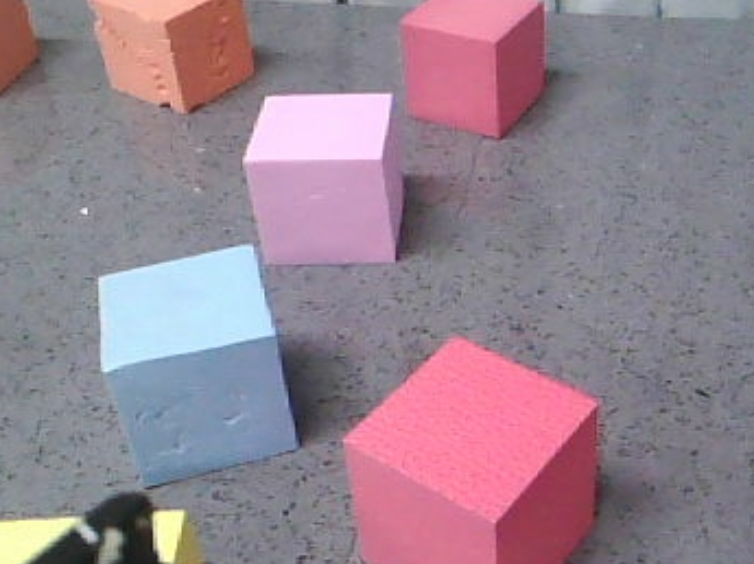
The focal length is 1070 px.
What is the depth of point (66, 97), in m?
0.653
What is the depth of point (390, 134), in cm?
50.5
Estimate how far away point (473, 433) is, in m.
0.344
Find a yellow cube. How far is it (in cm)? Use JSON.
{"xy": [5, 545], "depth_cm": 31.4}
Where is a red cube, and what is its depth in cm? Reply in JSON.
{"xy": [475, 462], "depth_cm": 33.4}
